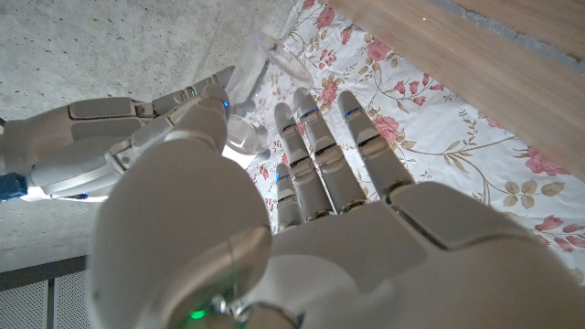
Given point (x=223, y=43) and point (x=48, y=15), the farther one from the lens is point (x=223, y=43).
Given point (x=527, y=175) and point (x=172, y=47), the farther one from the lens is point (x=172, y=47).
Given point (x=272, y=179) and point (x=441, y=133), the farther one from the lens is point (x=272, y=179).
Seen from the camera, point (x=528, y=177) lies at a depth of 13.5 inches.
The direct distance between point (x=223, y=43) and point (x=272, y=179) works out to 18.8 inches.
